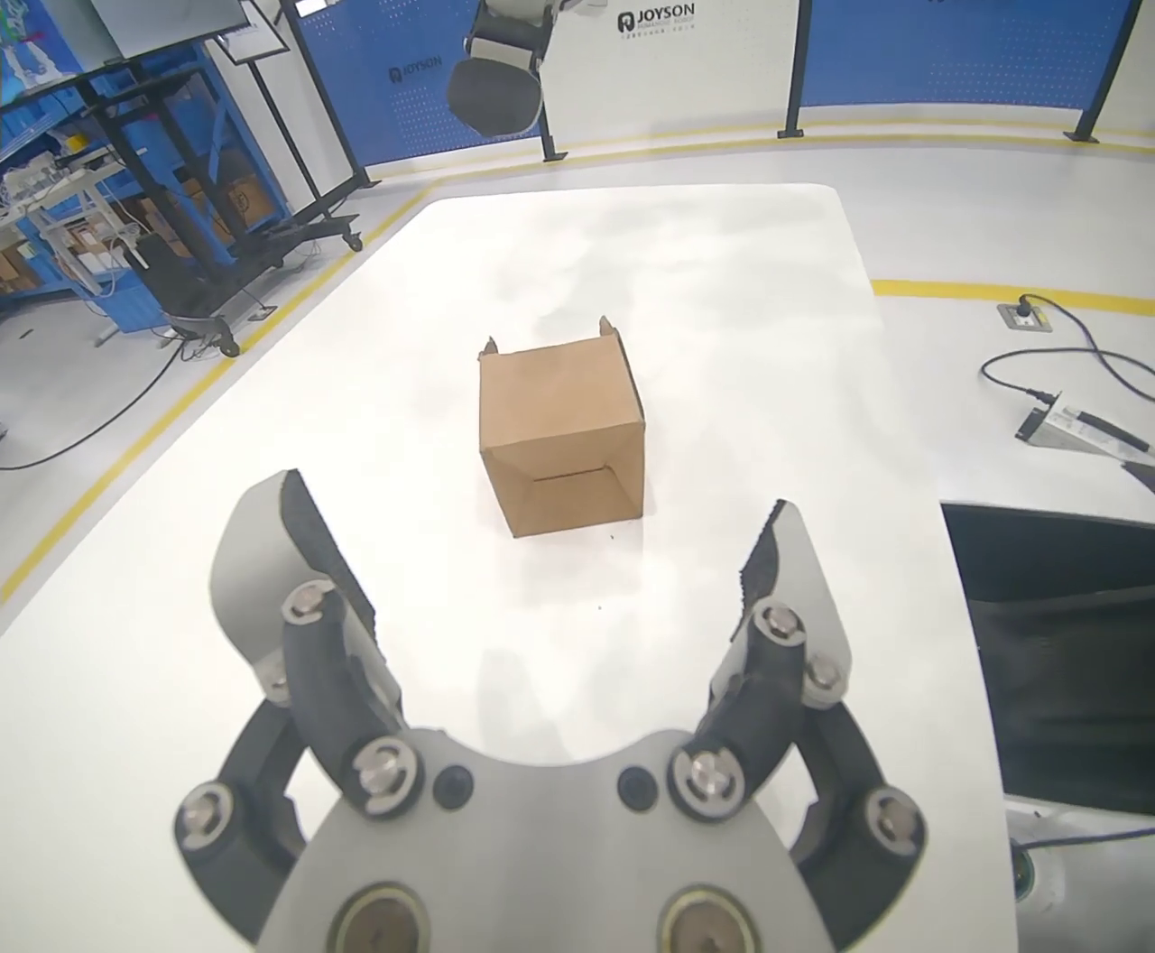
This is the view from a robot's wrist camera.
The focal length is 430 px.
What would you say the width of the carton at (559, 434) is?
7.9 cm.
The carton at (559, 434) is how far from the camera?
20.4 cm.
